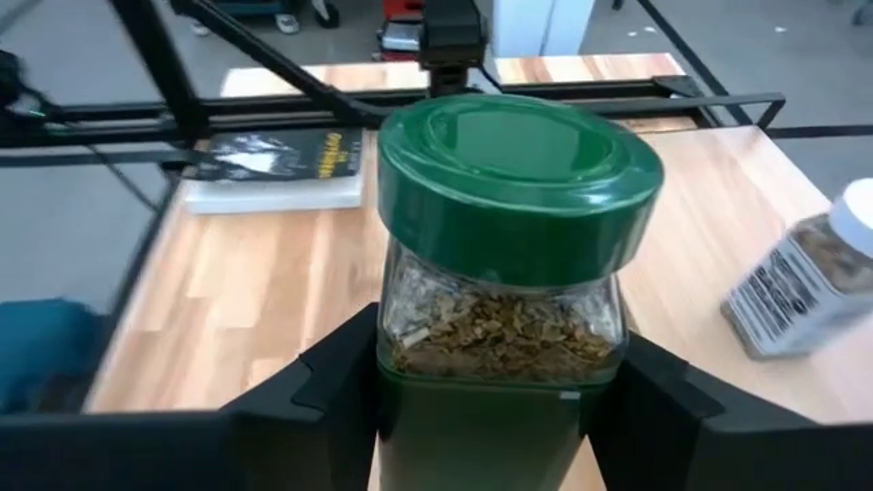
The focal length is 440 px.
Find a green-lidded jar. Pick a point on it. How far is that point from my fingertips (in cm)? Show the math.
Where the fingertips would meet: at (482, 326), depth ≈ 10.9 cm
Green-lidded jar: at (520, 183), depth ≈ 5.9 cm
Ahead = object depth - fingertip depth = 5.9 - 10.9 = -5.0 cm
Right of the fingertips ≈ 0.0 cm
Down from the fingertips ≈ -2.7 cm
Total distance = sqrt(ahead^2 + right^2 + down^2) = sqrt((-5.0)^2 + 0.0^2 + (-2.7)^2) = 5.7 cm
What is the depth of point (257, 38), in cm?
53.4
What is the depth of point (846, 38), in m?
2.316
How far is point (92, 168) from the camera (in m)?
1.670
